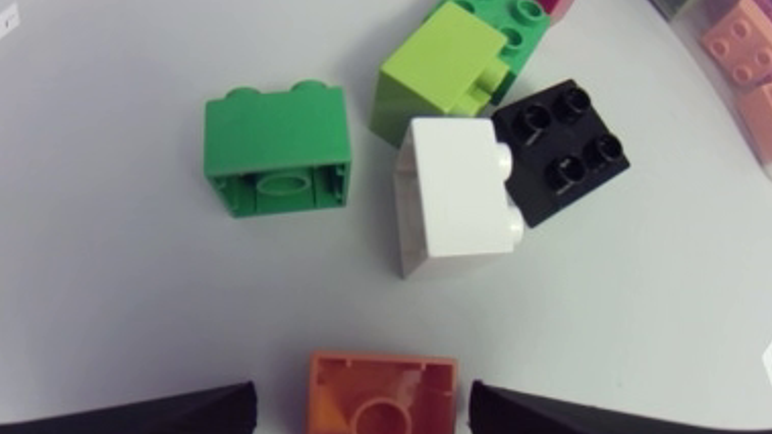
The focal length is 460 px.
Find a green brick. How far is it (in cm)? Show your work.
Location: (280, 151)
Edge pixels: (204, 156), (348, 141)
Apparent span = sqrt((348 - 204)^2 + (156 - 141)^2) = 145 px
Physical span: about 3.1 cm
Distance = focal length * physical span / apparent span = 460 * 3.1 / 145 = 9.8 cm
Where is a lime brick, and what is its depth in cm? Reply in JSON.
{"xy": [449, 66], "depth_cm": 10.1}
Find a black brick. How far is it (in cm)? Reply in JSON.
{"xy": [561, 151], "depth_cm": 11.6}
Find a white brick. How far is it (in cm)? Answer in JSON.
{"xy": [459, 200], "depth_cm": 9.5}
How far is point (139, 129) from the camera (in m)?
0.125
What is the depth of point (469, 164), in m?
0.097
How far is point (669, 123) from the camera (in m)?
0.143
